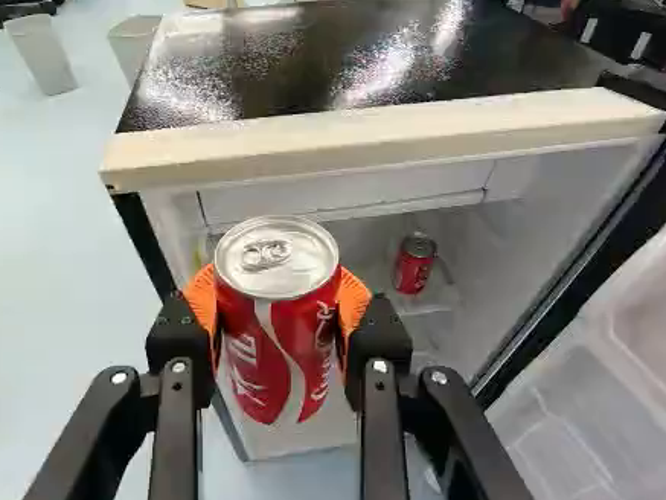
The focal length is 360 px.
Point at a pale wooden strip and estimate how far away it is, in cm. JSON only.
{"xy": [517, 122], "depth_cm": 27.3}
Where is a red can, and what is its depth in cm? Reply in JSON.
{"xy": [276, 262], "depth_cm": 17.9}
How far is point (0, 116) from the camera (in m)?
2.065
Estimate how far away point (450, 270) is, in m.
0.642
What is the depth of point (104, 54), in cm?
272.1
